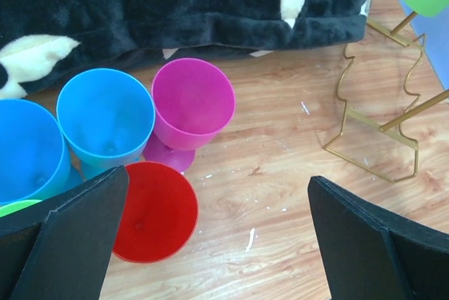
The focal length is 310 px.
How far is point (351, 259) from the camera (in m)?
0.100
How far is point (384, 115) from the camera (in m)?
0.602
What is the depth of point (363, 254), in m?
0.092
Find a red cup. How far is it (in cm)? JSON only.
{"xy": [170, 220], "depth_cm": 30.8}
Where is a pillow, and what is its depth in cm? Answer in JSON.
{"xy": [47, 11], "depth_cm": 29.0}
